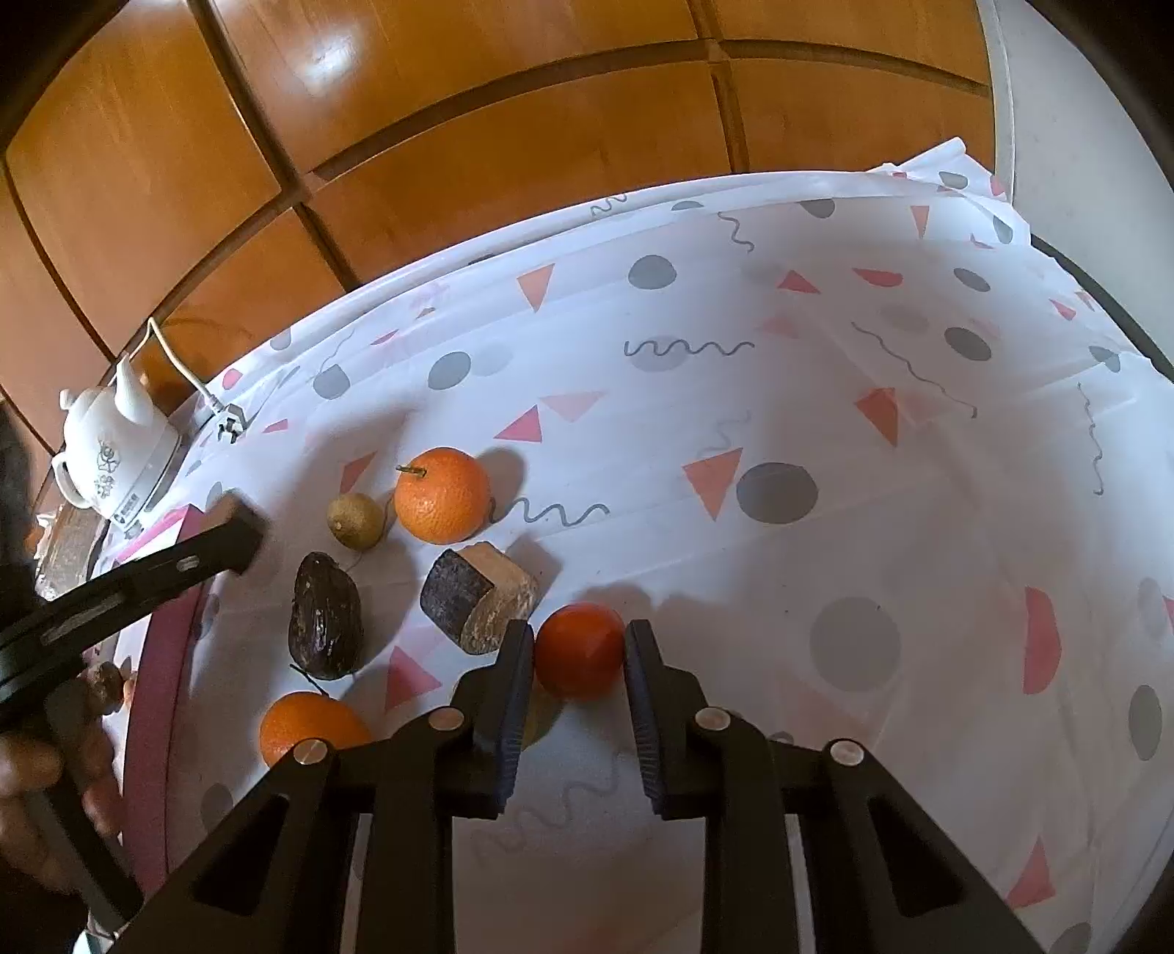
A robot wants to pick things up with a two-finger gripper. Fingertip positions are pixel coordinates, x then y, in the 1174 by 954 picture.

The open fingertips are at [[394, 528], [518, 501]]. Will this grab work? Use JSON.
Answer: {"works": true}

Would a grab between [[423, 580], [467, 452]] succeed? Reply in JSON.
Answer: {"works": true}

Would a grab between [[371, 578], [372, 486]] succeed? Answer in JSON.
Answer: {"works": false, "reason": "blocked"}

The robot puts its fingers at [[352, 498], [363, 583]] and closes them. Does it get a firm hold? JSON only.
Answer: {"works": false, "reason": "blocked"}

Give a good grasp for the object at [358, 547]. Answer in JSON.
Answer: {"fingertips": [[319, 569], [410, 484]]}

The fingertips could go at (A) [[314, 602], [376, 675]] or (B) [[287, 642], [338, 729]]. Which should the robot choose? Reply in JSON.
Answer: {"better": "A", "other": "slips"}

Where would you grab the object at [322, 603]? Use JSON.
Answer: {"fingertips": [[284, 691], [397, 561]]}

